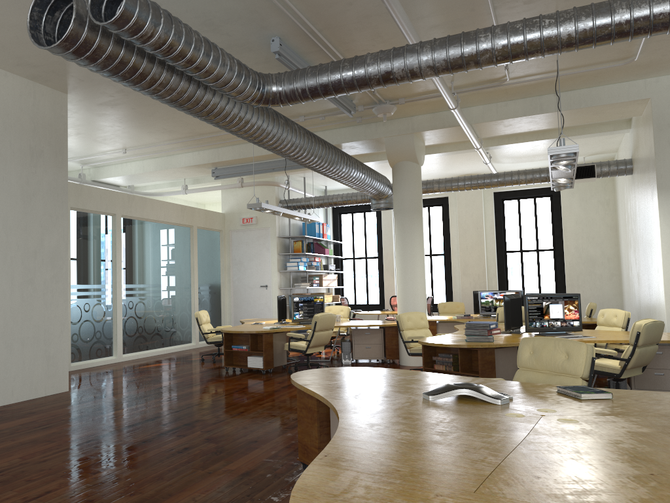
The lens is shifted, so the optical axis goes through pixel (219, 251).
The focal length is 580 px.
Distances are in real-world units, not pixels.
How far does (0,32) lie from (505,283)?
46.6ft

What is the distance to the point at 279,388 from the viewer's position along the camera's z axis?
27.4 ft

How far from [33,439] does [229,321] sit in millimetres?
10160

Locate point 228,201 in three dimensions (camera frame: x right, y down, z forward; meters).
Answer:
(0.26, -1.37, 15.87)

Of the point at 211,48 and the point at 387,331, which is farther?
the point at 387,331

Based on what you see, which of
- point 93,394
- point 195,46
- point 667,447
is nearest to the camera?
point 667,447

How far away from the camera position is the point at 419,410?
3325mm

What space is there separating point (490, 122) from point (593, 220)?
718 centimetres

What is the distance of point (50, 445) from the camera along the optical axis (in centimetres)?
554

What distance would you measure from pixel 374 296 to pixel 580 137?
1254 centimetres

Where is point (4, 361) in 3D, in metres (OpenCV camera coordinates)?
(-2.80, 1.43, 7.57)

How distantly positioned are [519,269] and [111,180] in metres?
16.4

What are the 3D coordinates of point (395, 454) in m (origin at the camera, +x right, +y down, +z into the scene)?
(0.75, 0.86, 2.47)

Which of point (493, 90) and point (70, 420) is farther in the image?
point (493, 90)

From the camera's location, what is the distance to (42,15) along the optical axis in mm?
4700

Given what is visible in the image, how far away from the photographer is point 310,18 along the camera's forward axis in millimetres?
6455

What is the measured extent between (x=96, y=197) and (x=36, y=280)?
3705 millimetres

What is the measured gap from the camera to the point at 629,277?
12408 mm

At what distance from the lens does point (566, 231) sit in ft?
49.2

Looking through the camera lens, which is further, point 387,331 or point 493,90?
point 387,331

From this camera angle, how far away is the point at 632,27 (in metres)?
4.52

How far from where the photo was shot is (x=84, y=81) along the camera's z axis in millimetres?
8277

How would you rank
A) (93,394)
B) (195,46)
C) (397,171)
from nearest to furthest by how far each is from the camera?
(195,46)
(93,394)
(397,171)
